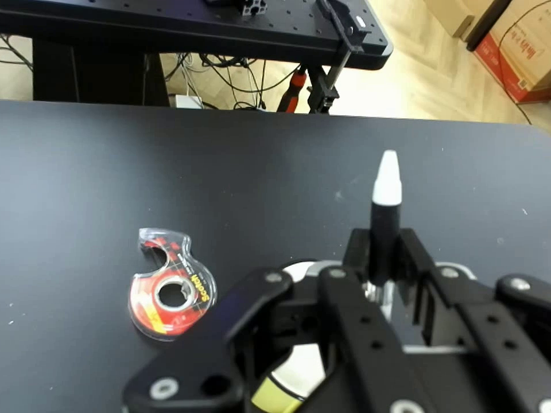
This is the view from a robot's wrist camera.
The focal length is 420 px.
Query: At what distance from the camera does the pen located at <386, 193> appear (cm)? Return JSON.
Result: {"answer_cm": 14.9}
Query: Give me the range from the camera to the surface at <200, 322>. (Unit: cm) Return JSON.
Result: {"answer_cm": 10.5}
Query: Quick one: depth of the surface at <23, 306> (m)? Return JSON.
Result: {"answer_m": 0.312}
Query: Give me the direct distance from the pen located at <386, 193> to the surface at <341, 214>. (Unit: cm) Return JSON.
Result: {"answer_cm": 29.2}
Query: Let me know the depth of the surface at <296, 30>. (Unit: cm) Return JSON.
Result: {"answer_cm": 48.6}
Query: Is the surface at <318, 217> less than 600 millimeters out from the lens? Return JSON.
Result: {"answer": true}
